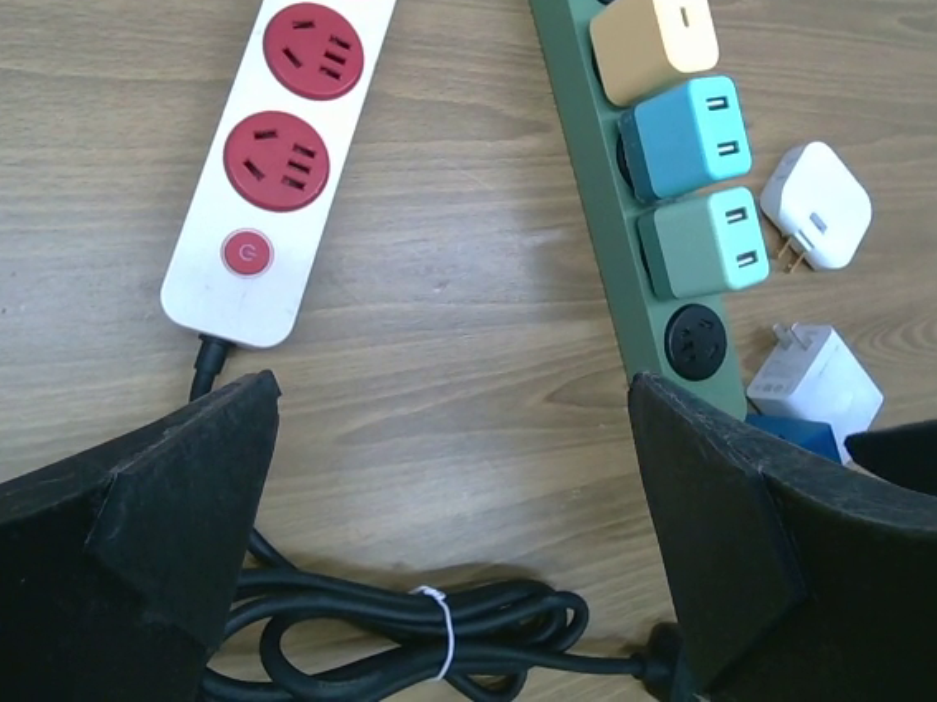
Input: To increase the gap between the red power button at (248,251) and the plug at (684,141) by moving only the red power button at (248,251), do I sweep it right or left in the image?
Output: Left
Input: Looking at a transparency of this image from its reverse side, is the plug to the right or left?
Output: Left
Input: In a Cartesian frame with y pointing up over the image, would subtracting the y of the plug from the y of the red power button at (248,251) give a positive or negative number?
Output: Negative
Input: To tow the red power button at (248,251) closer to the centre of the photo, which side of it should the rope be tied to, right or left?
Output: Right
Input: Scanning this photo from bottom to top, which of the red power button at (248,251) or the plug do you reach last?
Output: The plug
Input: If a gripper carried one of them right in front of its camera, which would leave less of the scene visible, the red power button at (248,251) or the plug?
Output: The plug
